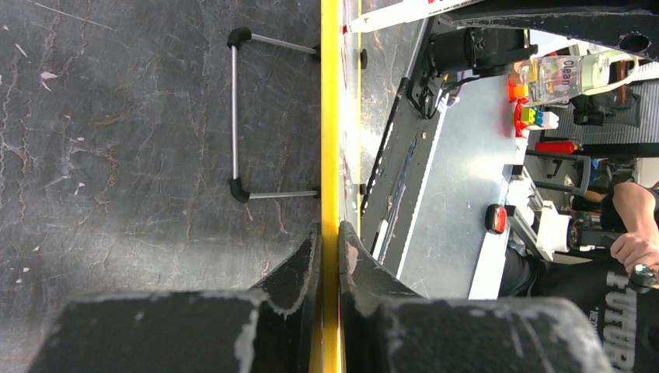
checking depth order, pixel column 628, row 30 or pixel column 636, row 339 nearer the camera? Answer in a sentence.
Pixel column 628, row 30 is nearer.
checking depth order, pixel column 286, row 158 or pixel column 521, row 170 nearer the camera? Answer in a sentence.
Pixel column 286, row 158 is nearer.
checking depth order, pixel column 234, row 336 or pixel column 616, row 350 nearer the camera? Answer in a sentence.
Pixel column 234, row 336 is nearer.
